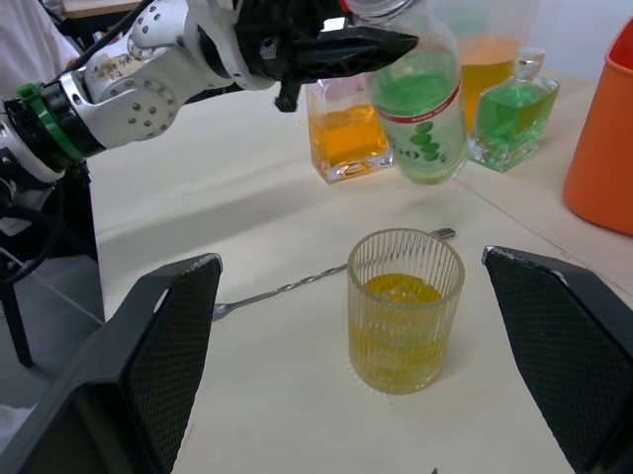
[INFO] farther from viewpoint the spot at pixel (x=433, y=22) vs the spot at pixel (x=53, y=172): spot at pixel (x=53, y=172)
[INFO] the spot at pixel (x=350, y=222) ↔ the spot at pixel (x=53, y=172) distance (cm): 26.9
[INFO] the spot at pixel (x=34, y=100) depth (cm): 28.5
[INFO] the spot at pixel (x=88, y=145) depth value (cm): 30.6
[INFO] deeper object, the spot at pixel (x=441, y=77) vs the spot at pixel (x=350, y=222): spot at pixel (x=350, y=222)
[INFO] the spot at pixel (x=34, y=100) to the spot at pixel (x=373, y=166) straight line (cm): 33.8
